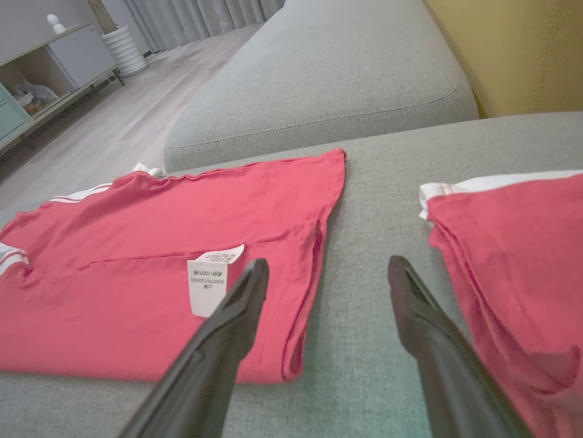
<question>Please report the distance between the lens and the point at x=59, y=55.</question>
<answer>Approx. 226.1 cm</answer>
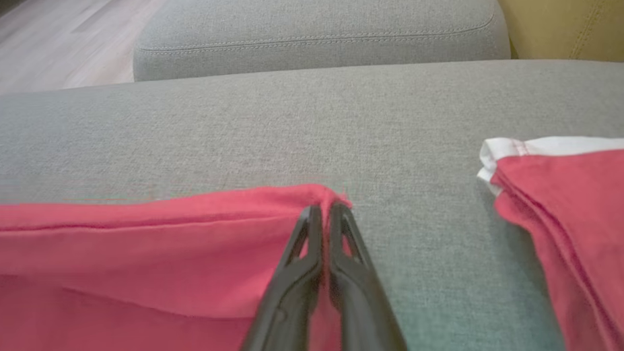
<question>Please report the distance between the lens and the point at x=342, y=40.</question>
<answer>Approx. 42.3 cm</answer>
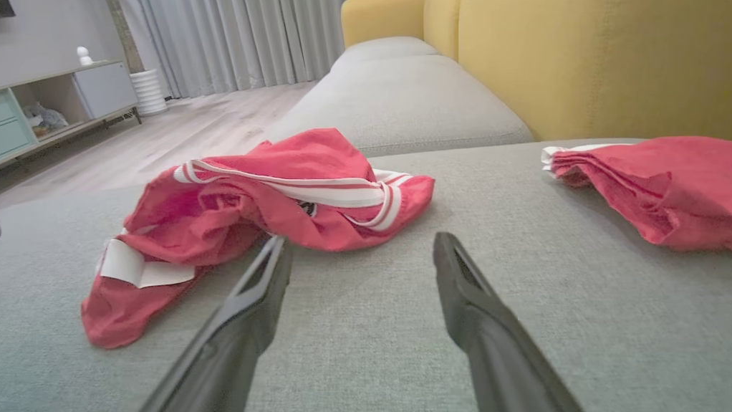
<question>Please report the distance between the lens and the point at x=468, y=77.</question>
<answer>Approx. 99.2 cm</answer>
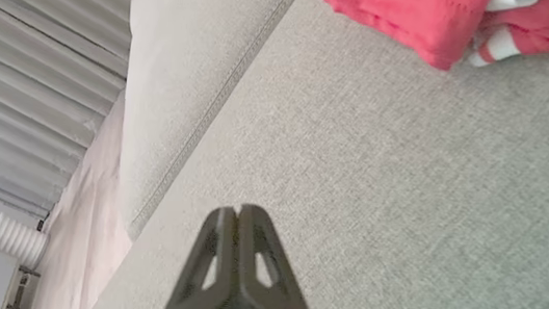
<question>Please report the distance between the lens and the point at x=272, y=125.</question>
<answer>Approx. 30.7 cm</answer>
